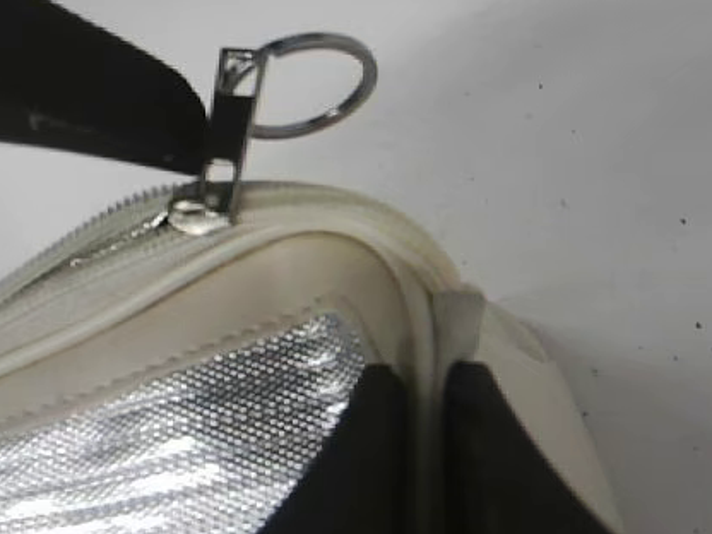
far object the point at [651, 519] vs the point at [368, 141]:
The point at [368, 141].
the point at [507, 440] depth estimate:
9.4 centimetres.
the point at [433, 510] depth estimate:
10.0 centimetres.
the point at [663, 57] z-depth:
23.3 centimetres.
